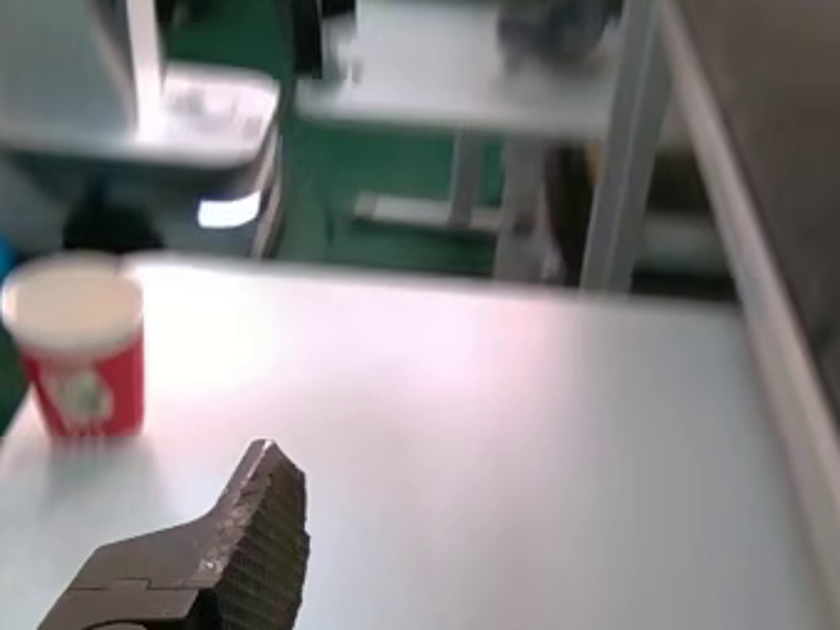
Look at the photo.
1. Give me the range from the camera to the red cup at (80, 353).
25.4 inches.
